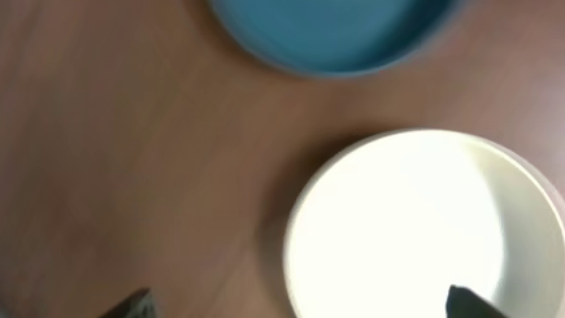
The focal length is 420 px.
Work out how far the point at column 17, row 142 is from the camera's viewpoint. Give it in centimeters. ~43 cm
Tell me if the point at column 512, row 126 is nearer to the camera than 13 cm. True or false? False
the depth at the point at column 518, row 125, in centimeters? ~33 cm
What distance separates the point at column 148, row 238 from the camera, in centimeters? ~41 cm
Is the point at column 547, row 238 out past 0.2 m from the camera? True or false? True
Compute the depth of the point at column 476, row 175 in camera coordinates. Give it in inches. ~13 in
